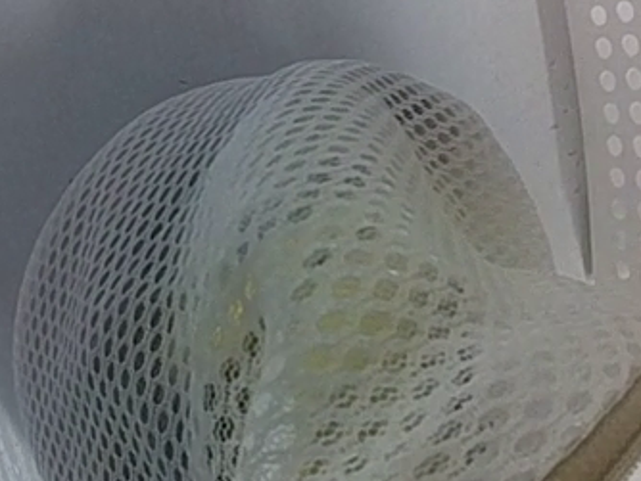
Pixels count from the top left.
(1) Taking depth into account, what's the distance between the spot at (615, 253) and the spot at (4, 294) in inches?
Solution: 10.3 inches
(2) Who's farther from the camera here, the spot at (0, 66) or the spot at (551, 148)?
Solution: The spot at (551, 148)
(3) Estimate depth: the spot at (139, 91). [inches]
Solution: 7.7 inches
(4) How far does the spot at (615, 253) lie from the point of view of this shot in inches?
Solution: 11.5 inches
